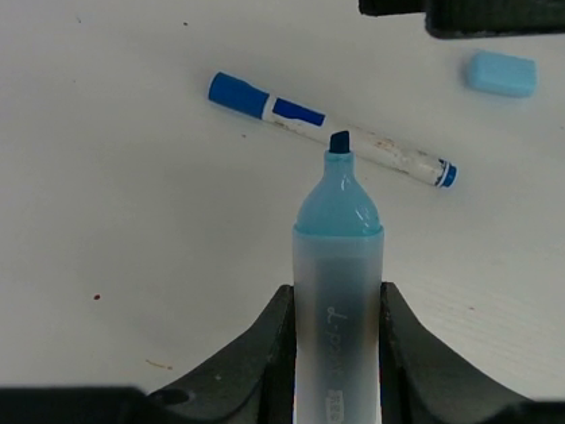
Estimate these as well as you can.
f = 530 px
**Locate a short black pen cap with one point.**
not found

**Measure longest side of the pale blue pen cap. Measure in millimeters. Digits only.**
46

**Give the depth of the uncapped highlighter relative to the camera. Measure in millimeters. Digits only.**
137

